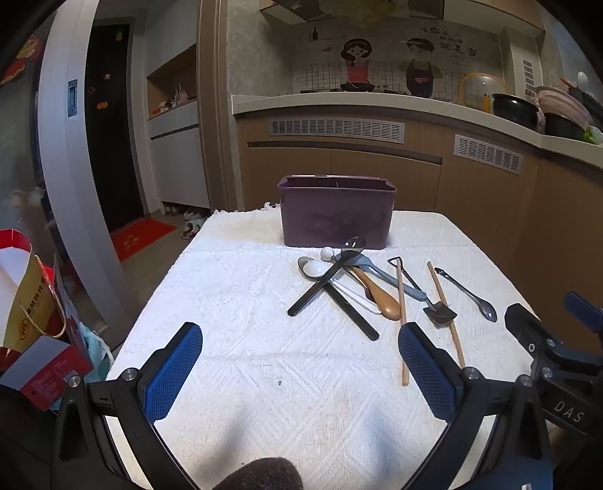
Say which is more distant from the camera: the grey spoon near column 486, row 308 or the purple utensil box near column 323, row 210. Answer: The purple utensil box
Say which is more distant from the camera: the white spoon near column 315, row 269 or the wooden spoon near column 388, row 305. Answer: The white spoon
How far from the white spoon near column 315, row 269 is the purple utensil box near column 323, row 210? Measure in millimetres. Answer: 97mm
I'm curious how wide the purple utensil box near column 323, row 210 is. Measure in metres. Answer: 0.180m
